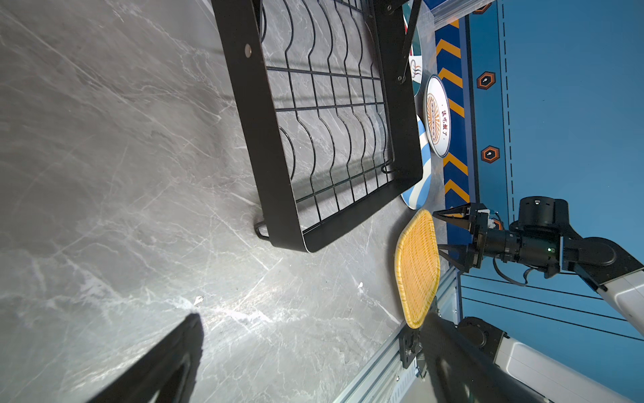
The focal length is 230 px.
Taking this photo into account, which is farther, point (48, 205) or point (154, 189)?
point (154, 189)

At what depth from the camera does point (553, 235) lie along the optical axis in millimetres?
414

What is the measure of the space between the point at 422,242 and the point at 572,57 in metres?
0.54

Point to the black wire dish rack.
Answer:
(331, 122)

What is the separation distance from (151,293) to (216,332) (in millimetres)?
66

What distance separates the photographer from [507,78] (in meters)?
0.61

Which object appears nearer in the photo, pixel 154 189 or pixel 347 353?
pixel 154 189

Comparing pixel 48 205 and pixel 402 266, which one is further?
pixel 402 266

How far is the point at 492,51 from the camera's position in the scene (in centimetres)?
62.5

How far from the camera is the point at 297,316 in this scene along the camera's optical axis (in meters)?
0.27

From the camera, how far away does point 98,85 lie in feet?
0.50

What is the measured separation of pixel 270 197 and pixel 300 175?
0.09 metres

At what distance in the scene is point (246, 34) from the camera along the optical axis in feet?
0.53

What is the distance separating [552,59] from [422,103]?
32.9cm

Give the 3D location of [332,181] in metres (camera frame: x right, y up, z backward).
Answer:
(0.025, 0.021, -0.301)

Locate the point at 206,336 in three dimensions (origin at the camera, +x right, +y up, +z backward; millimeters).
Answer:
(-94, -113, -198)

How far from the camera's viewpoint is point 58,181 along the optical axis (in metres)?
0.14

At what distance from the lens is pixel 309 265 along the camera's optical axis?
0.932ft
